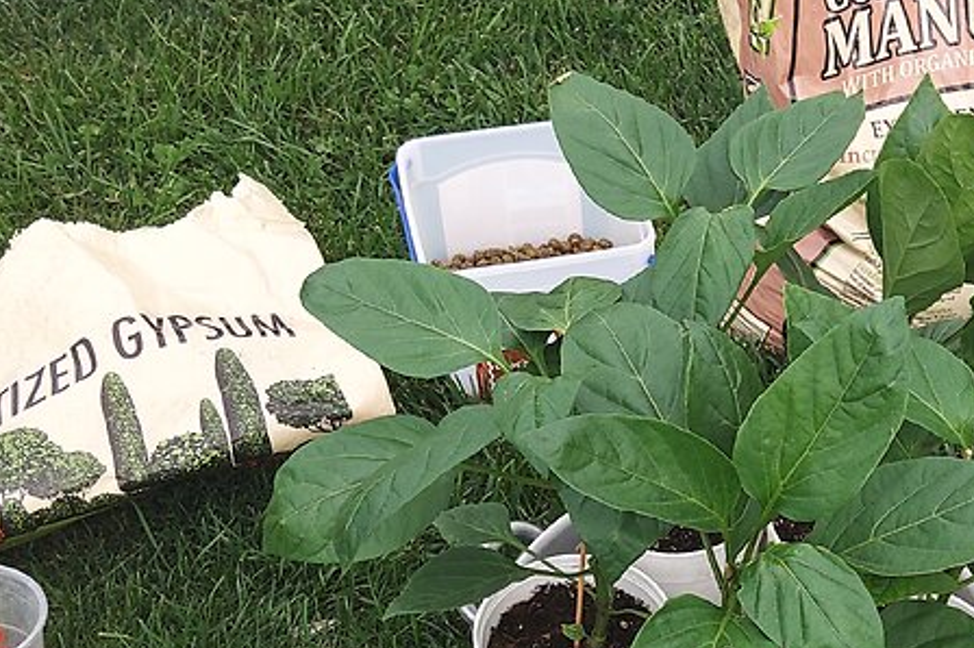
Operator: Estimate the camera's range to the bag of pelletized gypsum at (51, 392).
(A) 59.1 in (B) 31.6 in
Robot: A
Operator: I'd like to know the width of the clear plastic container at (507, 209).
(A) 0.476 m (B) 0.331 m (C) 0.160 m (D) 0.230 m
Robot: D
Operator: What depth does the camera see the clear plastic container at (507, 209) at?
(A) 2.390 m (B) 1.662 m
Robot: B
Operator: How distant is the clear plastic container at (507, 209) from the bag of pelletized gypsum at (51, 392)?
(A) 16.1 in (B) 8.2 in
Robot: A
